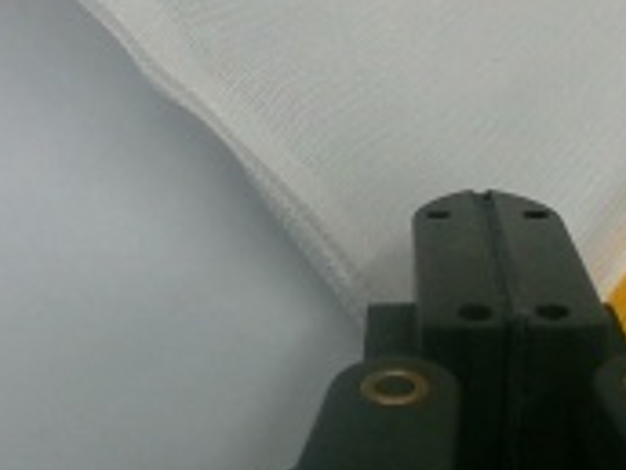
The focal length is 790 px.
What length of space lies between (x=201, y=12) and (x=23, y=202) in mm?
41

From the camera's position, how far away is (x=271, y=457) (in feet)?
0.307

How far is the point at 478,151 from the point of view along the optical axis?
0.116 metres

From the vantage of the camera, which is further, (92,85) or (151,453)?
(92,85)

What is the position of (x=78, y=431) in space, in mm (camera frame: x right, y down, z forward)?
(-28, 24, 99)

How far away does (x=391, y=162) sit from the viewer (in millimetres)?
114

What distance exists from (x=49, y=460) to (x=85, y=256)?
1.01 inches

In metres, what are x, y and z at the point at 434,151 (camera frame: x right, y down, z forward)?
(0.018, -0.012, 0.115)

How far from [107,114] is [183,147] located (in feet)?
0.040

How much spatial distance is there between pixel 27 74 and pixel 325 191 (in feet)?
0.165

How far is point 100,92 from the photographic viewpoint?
121mm

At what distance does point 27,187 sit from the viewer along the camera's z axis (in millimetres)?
115

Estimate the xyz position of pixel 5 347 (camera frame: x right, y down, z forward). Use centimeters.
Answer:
(-3.9, 1.5, 10.5)

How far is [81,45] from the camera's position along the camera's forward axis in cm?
12.8

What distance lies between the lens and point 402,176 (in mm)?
112

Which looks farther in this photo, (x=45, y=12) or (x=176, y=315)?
(x=45, y=12)

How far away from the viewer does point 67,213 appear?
0.110m

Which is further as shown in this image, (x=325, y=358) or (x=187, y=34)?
(x=187, y=34)

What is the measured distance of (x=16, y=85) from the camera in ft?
0.416

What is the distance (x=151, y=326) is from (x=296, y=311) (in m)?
0.018
